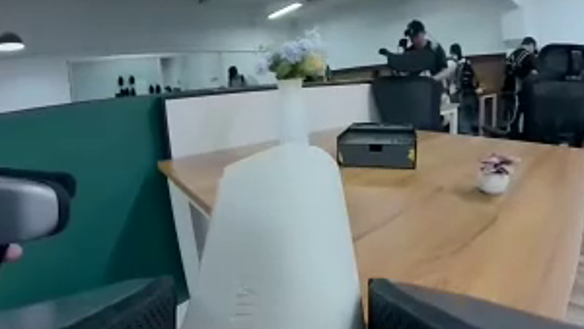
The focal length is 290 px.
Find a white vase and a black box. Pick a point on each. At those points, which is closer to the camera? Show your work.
White vase: pixel (294, 129), depth ≈ 83.0 cm
Black box: pixel (390, 146), depth ≈ 69.4 cm
Comparison: 69.4 < 83.0
Answer: black box
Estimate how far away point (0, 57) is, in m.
4.132
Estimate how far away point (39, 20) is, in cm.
443.4
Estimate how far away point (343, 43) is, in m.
5.872
